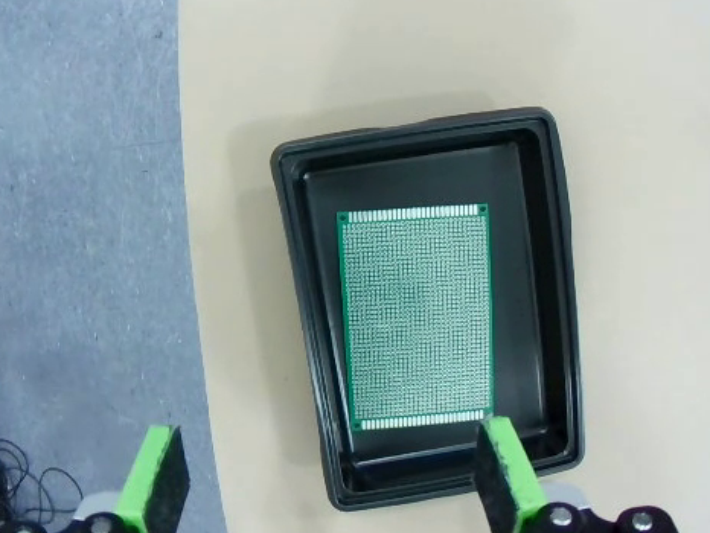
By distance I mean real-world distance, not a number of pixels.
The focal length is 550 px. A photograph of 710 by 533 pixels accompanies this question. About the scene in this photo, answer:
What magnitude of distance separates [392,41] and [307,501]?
26.3cm

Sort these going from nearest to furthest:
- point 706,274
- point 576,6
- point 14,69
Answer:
point 576,6 → point 706,274 → point 14,69

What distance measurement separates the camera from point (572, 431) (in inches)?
10.62

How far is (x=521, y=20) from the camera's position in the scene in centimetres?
27.2

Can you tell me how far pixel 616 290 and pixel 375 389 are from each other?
0.487ft

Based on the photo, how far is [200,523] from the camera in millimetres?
1242

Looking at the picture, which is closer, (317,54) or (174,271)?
(317,54)

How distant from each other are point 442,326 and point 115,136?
1.069 metres

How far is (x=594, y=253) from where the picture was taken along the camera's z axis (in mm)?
288

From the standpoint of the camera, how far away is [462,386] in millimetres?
294

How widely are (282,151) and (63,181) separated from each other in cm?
110.1

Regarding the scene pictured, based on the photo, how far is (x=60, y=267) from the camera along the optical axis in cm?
116.3

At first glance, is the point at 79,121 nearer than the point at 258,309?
No

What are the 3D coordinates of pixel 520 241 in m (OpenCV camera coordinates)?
(0.088, -0.013, 0.285)

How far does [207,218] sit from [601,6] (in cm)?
25.4

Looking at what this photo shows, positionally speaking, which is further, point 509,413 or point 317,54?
point 509,413

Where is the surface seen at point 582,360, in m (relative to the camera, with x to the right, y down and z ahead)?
(0.132, 0.054, 0.296)

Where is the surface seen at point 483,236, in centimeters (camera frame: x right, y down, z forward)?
(6.8, -1.6, 28.4)

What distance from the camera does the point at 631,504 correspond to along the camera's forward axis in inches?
12.19

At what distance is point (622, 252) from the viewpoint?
28.9 centimetres

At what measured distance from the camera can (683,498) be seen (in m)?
0.311

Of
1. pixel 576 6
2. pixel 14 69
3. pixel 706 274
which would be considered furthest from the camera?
pixel 14 69

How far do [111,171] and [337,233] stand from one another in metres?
1.026
